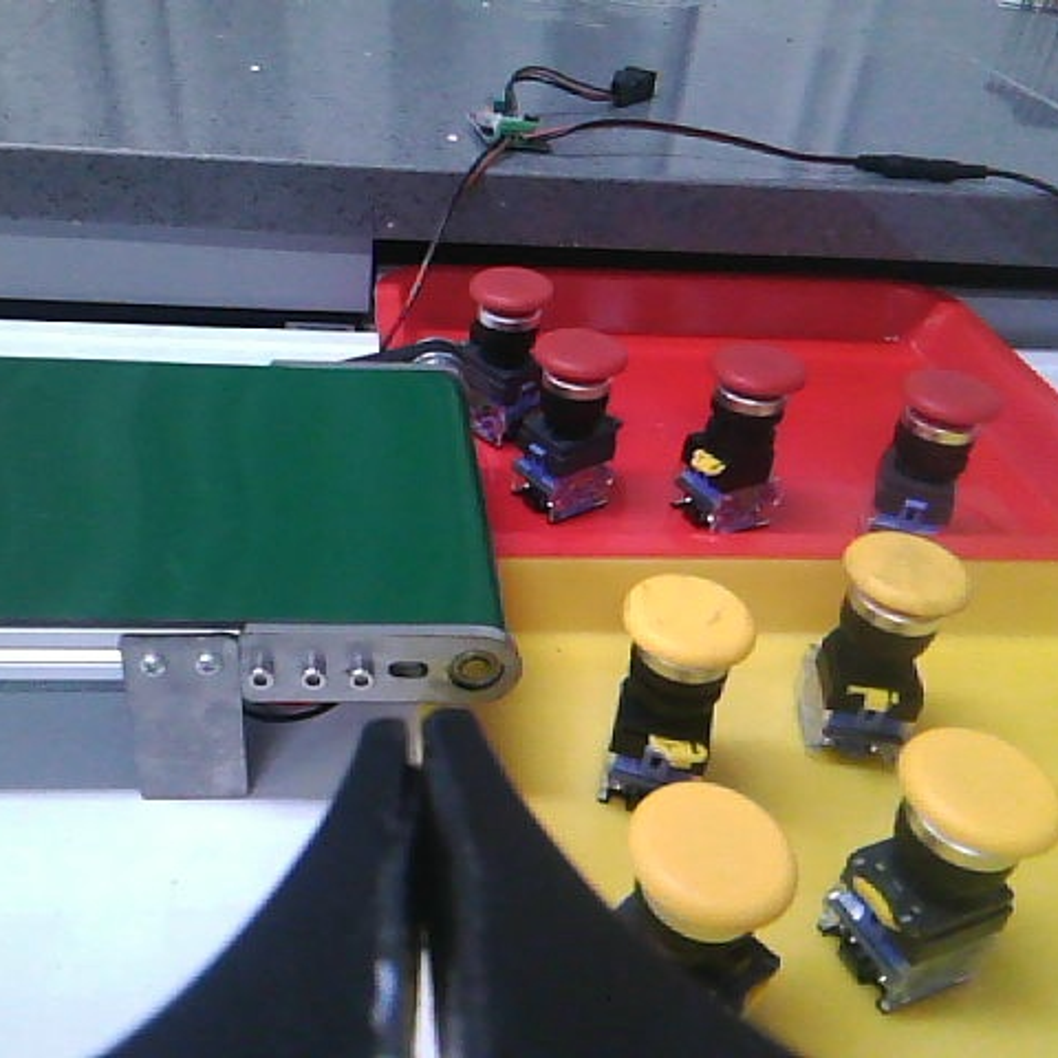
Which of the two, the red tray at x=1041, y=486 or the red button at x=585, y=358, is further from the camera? That would be the red tray.
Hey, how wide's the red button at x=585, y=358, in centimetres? My estimate is 3.6 centimetres.
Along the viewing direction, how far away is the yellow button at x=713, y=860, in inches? Somewhere near 9.5 inches.
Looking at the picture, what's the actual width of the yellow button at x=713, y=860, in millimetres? About 36 millimetres.
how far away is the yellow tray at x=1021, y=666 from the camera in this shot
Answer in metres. The depth is 0.412 metres.
